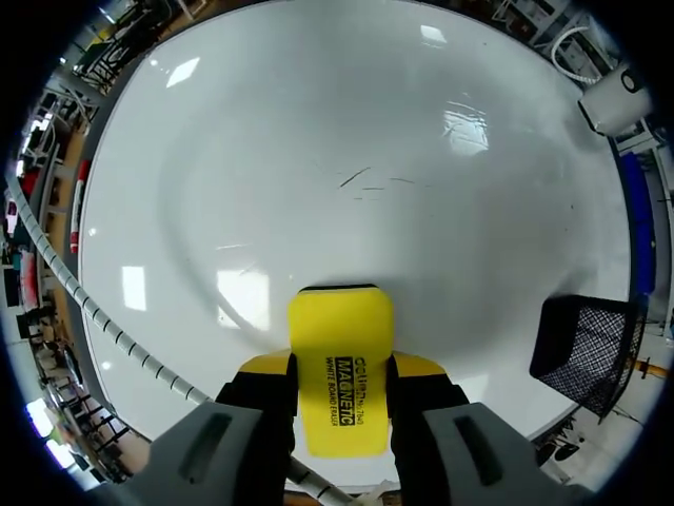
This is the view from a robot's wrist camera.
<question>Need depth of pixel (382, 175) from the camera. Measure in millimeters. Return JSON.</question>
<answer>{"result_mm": 127}</answer>
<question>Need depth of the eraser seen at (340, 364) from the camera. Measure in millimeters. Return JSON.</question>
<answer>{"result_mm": 92}</answer>
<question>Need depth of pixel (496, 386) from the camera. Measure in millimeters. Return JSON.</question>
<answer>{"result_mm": 123}</answer>
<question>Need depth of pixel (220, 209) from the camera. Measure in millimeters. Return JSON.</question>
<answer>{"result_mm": 126}</answer>
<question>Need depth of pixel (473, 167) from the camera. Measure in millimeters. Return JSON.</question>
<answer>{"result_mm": 127}</answer>
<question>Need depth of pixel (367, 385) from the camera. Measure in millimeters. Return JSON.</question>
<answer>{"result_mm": 89}</answer>
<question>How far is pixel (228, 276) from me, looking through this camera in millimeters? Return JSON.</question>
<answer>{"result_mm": 125}</answer>
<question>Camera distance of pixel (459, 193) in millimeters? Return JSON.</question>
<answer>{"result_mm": 127}</answer>
